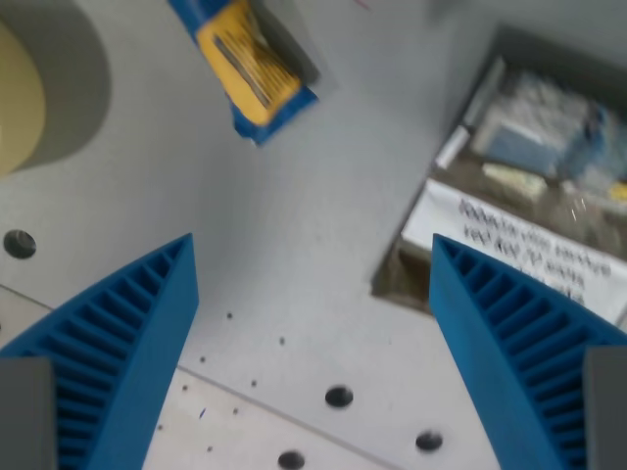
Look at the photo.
Q1. depth from camera for the spot at pixel (378, 316)
Use inches.
A1. 14.0 inches

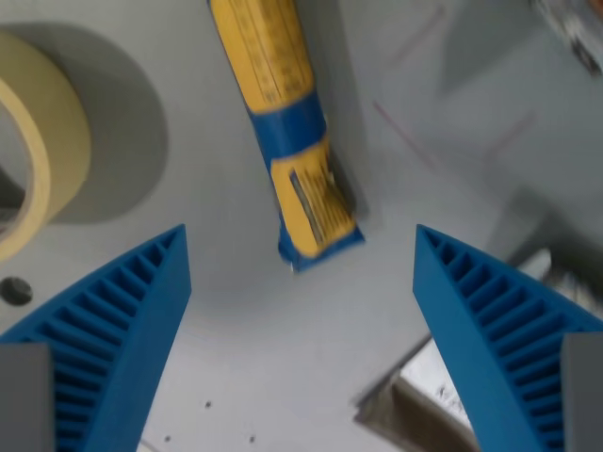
Q2. depth from camera for the spot at pixel (373, 60)
Use inches.
A2. 10.2 inches

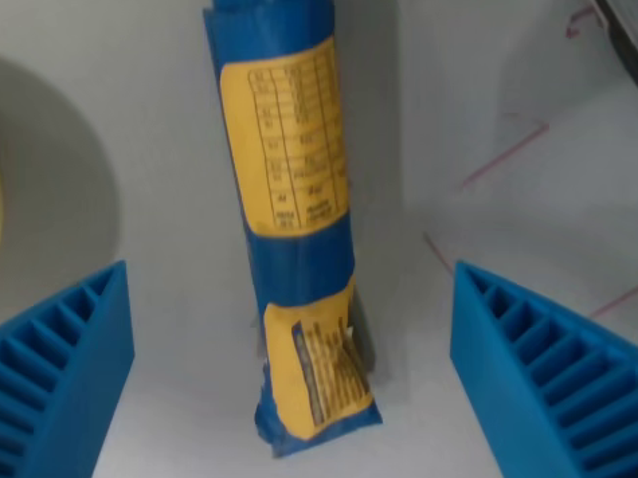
Q3. depth from camera for the spot at pixel (270, 325)
Use inches.
A3. 9.6 inches

